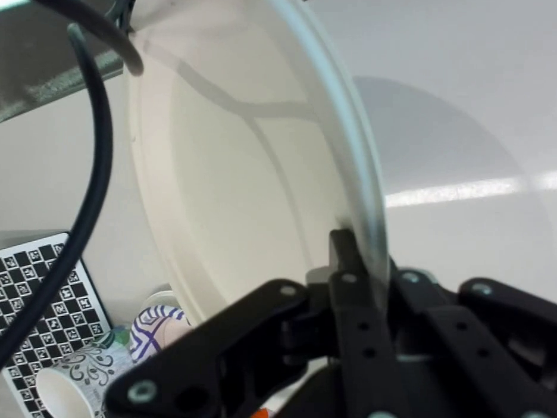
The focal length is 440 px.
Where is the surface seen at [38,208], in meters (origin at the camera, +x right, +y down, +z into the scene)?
(-0.326, 0.000, 0.592)

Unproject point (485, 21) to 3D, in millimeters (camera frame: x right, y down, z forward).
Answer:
(137, -125, 290)

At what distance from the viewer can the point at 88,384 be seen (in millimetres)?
488

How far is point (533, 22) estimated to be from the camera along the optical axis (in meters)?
0.279

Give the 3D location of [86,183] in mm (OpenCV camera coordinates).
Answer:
(-233, -31, 529)

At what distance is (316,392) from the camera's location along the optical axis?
87mm

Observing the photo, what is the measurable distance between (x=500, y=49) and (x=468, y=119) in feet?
0.161

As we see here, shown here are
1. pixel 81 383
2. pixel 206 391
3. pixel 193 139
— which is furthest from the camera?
pixel 81 383

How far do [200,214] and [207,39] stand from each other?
99 mm

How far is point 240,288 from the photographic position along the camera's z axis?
0.248 metres

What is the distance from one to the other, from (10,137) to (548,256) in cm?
61.4

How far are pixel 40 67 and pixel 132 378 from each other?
20.62 inches

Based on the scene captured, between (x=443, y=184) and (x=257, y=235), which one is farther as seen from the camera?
(x=443, y=184)

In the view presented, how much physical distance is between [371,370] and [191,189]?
17.7 centimetres

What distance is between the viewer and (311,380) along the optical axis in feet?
0.301

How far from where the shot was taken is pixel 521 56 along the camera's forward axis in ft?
0.944

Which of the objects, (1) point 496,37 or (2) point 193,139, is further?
(1) point 496,37

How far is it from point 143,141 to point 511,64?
243 mm

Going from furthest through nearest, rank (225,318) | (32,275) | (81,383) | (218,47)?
(32,275)
(81,383)
(218,47)
(225,318)

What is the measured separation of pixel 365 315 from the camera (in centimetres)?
10.2

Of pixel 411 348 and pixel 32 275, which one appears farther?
pixel 32 275

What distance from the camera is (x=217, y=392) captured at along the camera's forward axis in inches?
3.41

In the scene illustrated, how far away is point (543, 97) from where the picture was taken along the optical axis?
0.953 feet
